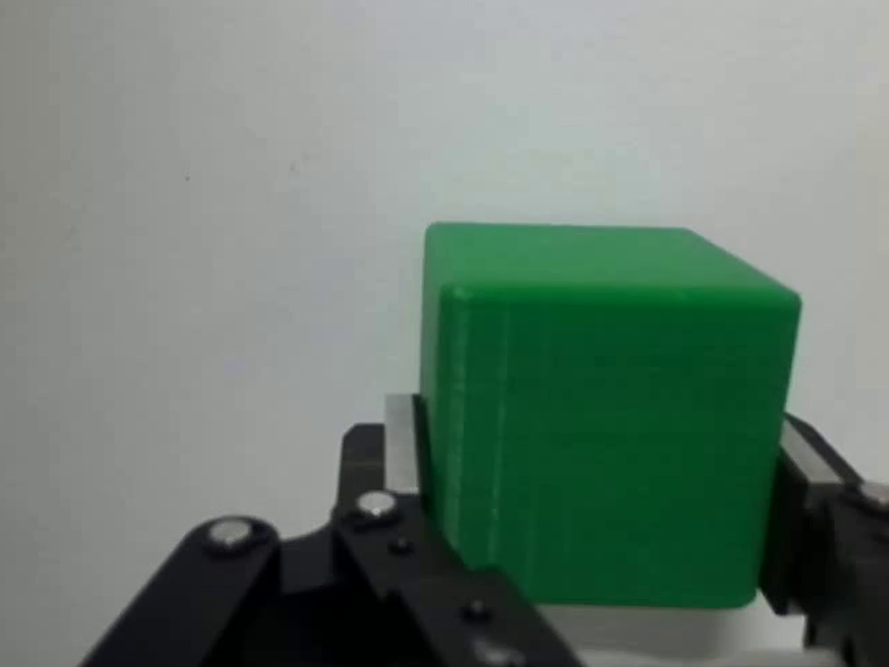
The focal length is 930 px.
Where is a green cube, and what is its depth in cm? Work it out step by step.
Position in the image: (607, 332)
Edges: (427, 410), (781, 421)
Apparent span = √((781 − 427)² + (421 − 410)²) = 354 px
True span ≈ 5.2 cm
Depth = focal length × true span ÷ apparent span = 930 × 5.2 ÷ 354 = 13.7 cm
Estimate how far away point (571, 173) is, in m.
0.17
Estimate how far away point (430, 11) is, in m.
0.17
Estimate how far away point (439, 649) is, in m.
0.09
